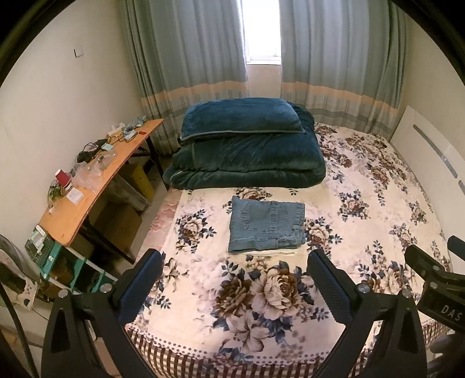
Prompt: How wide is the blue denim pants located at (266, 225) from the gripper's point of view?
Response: About 32.8 cm, judging by the image.

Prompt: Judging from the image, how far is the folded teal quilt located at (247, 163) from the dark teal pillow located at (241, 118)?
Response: My estimate is 29.5 cm.

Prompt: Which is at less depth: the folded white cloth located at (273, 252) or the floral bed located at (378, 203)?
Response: It's the folded white cloth.

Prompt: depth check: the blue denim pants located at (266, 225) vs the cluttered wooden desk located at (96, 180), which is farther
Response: The farther one is the cluttered wooden desk.

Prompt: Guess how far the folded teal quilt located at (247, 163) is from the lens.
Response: About 98.2 cm.

